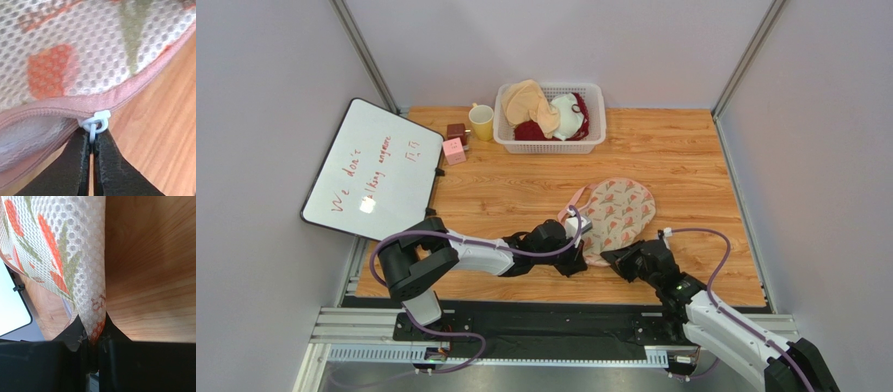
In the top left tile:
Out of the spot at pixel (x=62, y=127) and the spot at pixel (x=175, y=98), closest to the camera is the spot at pixel (x=62, y=127).
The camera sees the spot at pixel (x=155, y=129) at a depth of 20.0 cm.
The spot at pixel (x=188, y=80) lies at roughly 20.9 cm from the camera.
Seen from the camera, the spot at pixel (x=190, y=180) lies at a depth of 21.0 cm.
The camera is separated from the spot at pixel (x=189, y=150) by 21.0 cm.
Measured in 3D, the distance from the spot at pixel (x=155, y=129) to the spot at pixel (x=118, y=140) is 2.2 cm.
